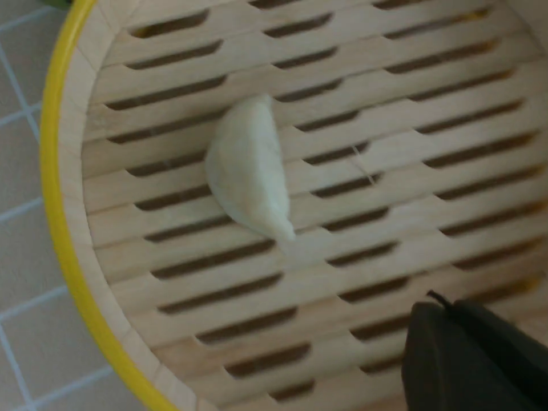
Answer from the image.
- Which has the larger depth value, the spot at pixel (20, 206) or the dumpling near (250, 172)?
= spot at pixel (20, 206)
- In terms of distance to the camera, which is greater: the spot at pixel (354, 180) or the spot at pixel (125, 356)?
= spot at pixel (354, 180)
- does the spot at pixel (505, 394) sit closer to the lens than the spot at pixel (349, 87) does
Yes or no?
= Yes
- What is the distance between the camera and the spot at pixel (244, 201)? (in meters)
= 0.187
